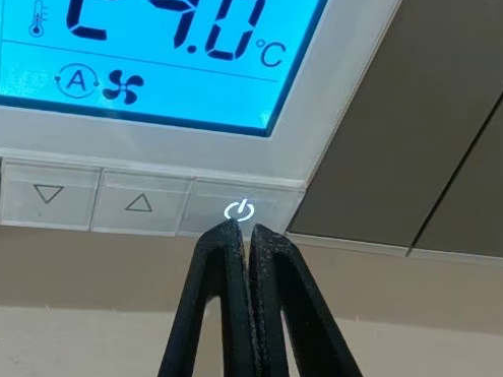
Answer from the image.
If the panel seen at (48,132) gets towed away from the middle of the image, which side goes last, right or left?
Answer: right
Cropping slivers off the image's upper edge, which object is lost sooner, the panel seen at (48,132) or the power button seen at (240,208)?
Answer: the panel
To swap the places of the buttons seen at (47,196) and the power button seen at (240,208), which way in the image must the buttons seen at (47,196) move, right or left?
Answer: right
If a scanner bar swept this photo starting at its right side, which would it pass over sooner, the panel seen at (48,132) or the power button seen at (240,208)?
Answer: the power button
